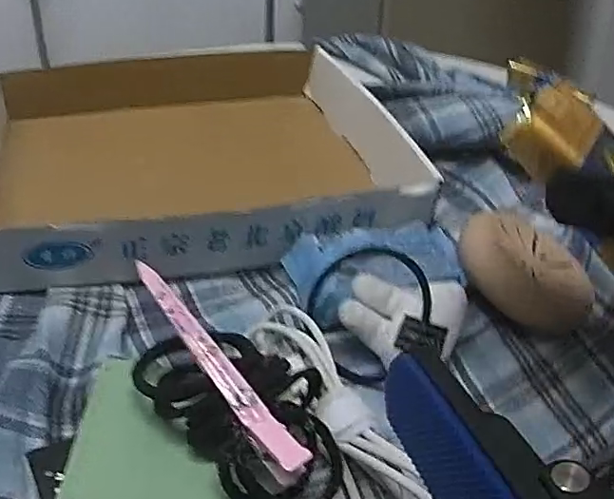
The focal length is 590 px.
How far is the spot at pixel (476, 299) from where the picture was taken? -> The spot at pixel (476, 299) sits about 28.8 cm away.
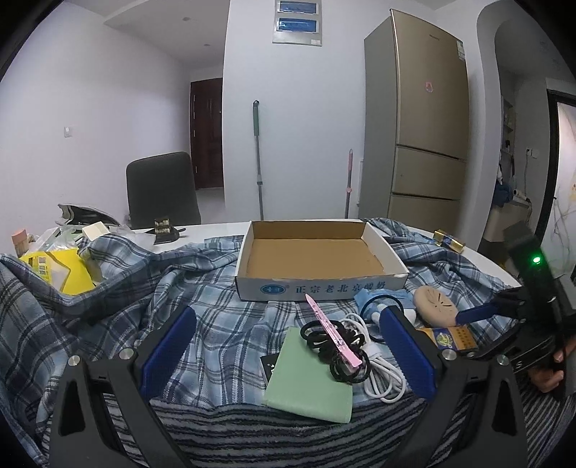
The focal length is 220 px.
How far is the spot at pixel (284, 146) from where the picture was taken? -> The spot at pixel (284, 146) sits about 134.7 cm away.
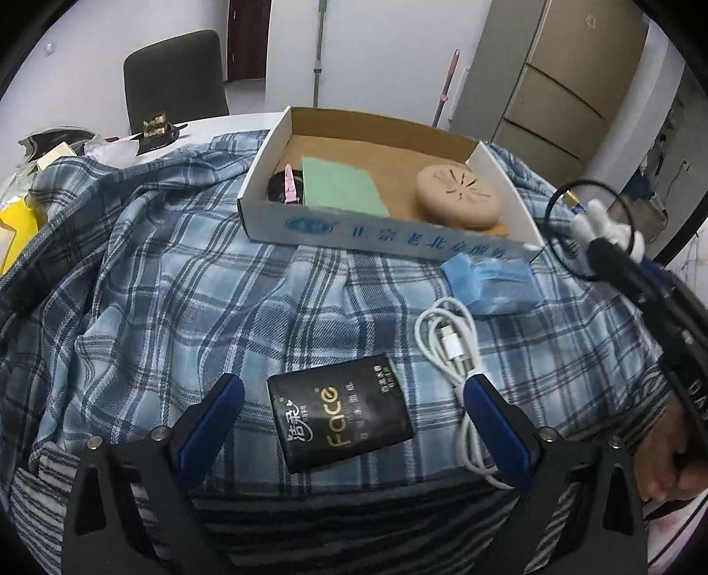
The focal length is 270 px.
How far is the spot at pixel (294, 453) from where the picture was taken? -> The spot at pixel (294, 453) sits about 10.4 cm away.
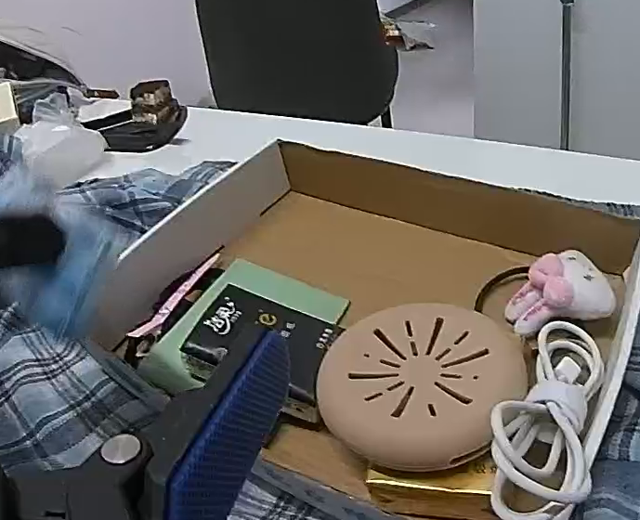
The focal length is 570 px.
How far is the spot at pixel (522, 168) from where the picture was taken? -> The spot at pixel (522, 168) sits about 39.2 cm away.
